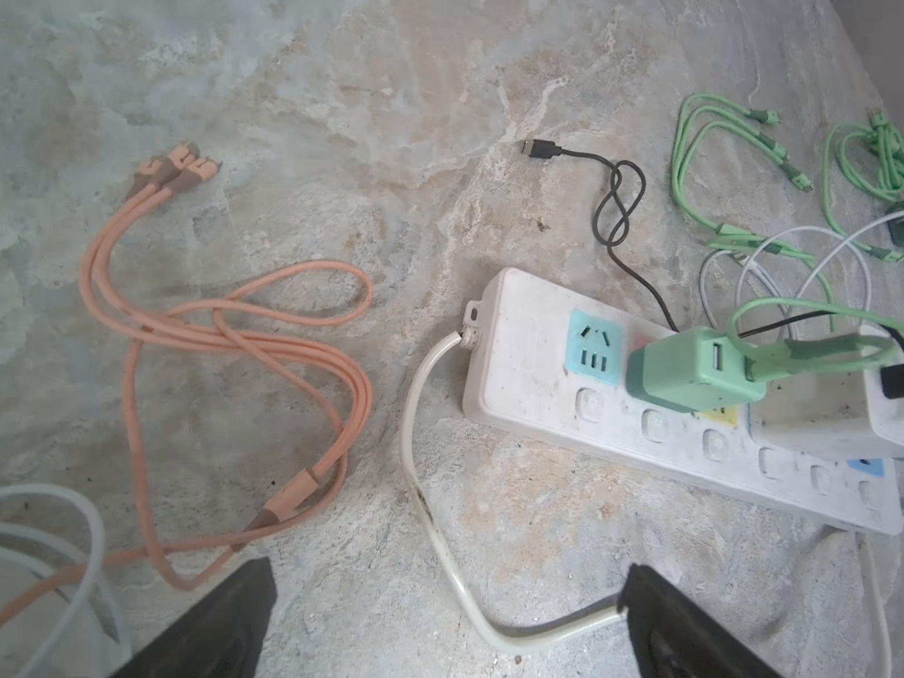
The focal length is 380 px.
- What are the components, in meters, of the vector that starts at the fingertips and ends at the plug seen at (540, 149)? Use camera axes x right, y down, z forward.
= (0.065, -0.189, 0.171)
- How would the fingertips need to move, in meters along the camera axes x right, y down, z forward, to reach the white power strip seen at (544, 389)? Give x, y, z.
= (0.050, -0.036, 0.101)
